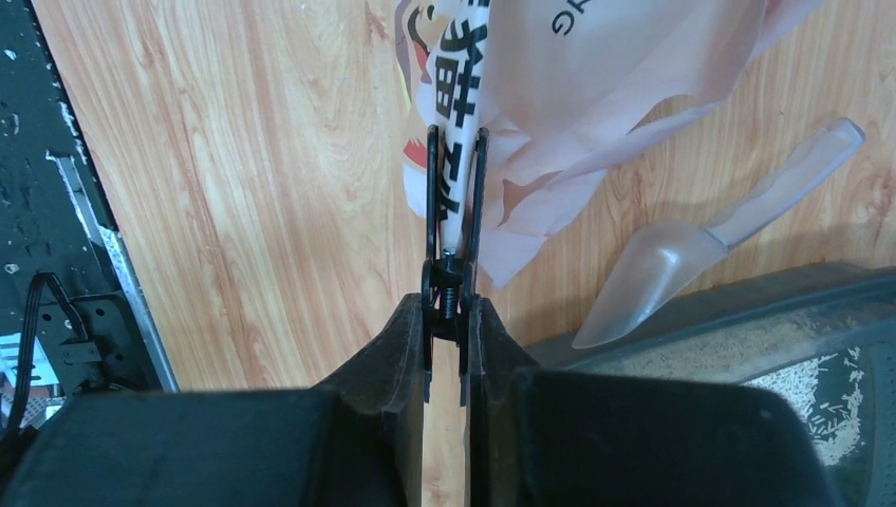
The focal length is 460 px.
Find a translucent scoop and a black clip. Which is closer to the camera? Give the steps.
Translucent scoop: at (673, 248), depth ≈ 29.3 cm
Black clip: at (449, 271), depth ≈ 13.5 cm
Compare the depths: 13.5 < 29.3
Answer: black clip
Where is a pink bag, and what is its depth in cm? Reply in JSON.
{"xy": [580, 62], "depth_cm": 14.7}
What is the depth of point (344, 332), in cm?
36.1
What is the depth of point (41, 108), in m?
0.292
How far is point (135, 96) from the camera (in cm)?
29.2
